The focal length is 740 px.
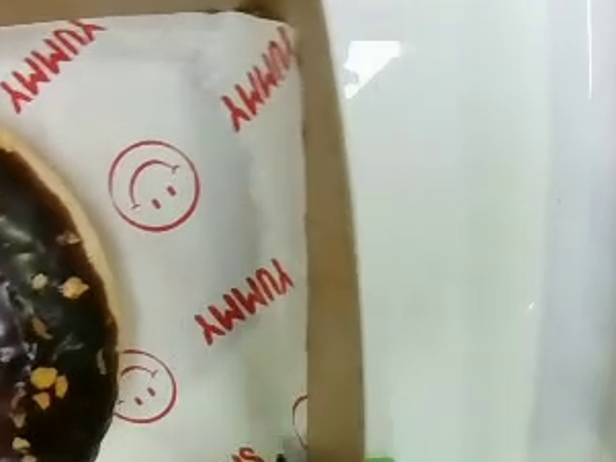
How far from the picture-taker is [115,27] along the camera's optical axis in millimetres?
130

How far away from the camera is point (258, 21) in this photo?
13.3 centimetres

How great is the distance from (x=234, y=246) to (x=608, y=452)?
104 millimetres

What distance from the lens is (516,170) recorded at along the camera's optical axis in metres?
0.144

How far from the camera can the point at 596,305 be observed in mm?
155

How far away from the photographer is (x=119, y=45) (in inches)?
5.17

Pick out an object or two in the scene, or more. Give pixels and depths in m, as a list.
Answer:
- open cardboard box (328, 205): 0.131 m

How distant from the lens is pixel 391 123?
13.8 centimetres

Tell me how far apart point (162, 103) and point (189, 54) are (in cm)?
1.0

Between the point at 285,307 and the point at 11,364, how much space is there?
54 mm

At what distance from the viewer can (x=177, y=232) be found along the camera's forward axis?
141 millimetres

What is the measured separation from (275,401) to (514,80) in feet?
0.265

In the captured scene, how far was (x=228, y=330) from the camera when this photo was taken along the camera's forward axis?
14.7cm

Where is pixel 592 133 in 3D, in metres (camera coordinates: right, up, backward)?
(0.058, 0.020, -0.143)

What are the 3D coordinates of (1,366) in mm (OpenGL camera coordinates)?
(-54, -24, -122)
